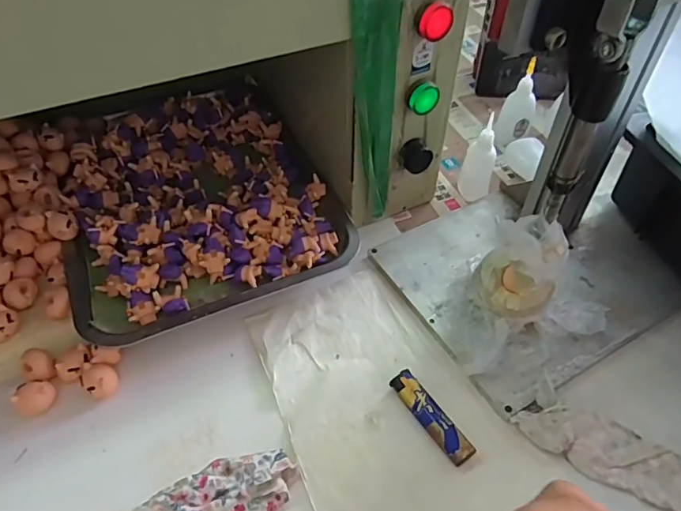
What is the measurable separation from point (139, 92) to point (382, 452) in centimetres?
53.2

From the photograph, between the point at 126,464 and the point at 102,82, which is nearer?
the point at 126,464

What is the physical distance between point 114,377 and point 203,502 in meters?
0.13

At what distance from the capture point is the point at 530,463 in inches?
14.83

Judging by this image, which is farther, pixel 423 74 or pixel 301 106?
pixel 301 106

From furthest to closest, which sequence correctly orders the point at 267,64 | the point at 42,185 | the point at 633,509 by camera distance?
the point at 267,64, the point at 42,185, the point at 633,509

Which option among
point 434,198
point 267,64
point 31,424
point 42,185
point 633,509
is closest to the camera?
point 633,509

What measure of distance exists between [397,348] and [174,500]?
0.21m

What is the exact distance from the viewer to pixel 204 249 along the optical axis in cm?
46.6

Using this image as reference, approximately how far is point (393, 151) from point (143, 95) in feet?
1.20

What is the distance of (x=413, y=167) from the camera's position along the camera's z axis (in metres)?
0.49

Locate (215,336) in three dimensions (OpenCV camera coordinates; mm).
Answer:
(-114, 73, 461)

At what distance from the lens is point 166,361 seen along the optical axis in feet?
1.47

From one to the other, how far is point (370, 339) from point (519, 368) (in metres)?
0.13

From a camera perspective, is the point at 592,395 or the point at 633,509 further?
the point at 592,395

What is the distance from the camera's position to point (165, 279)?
465 mm

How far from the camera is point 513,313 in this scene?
42.5cm

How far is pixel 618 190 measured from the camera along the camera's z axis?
52.5 cm

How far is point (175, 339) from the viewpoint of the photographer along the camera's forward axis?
46.2cm

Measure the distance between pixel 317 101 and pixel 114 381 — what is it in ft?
1.25

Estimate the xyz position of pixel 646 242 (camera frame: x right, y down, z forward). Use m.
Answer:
(0.301, -0.012, 0.500)

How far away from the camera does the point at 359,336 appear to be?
1.478ft

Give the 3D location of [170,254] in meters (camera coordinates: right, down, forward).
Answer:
(-0.157, -0.001, 0.468)
